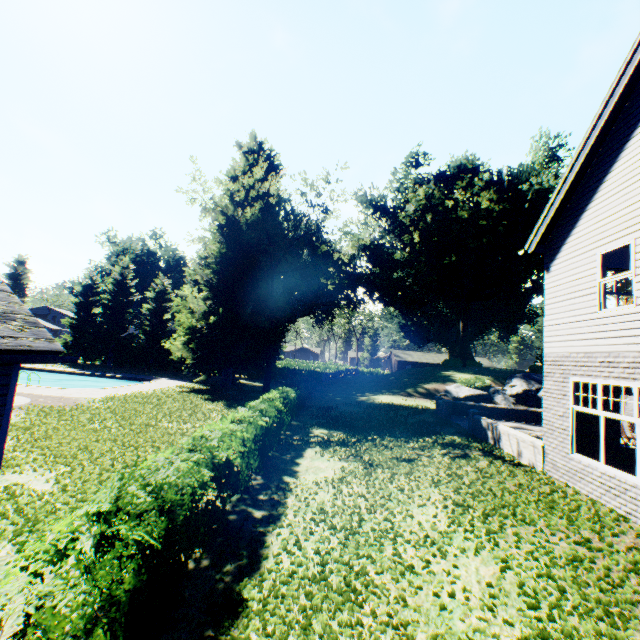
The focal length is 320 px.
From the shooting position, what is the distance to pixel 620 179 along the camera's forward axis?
764 cm

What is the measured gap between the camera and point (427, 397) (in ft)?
95.6

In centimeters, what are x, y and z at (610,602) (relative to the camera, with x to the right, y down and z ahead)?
(385, 374, 424)

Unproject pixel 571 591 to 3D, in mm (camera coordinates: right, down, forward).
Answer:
(3524, 3805, 4484)

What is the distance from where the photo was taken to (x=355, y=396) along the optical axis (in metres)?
29.4

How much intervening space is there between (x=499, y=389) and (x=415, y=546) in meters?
28.7

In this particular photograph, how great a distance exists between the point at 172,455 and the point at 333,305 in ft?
177

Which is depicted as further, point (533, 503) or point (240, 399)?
point (240, 399)

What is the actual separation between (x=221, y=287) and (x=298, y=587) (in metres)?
25.1

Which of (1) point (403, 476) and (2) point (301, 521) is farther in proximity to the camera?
(1) point (403, 476)

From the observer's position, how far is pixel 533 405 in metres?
28.6

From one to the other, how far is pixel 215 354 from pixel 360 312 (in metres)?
55.8

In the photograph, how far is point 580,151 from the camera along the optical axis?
332 inches

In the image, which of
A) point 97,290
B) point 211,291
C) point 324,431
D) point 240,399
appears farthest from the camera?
point 97,290

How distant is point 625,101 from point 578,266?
392cm

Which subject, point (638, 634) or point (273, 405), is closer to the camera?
point (638, 634)

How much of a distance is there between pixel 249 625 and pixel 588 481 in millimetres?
8319

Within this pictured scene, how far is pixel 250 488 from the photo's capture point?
8.66 m

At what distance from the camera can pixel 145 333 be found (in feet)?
129

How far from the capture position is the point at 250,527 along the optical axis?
6672 mm

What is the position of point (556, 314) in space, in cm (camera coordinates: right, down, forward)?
(700, -16, 948)

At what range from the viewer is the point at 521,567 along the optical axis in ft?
16.5

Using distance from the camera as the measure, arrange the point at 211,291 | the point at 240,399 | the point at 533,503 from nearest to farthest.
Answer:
the point at 533,503 → the point at 240,399 → the point at 211,291
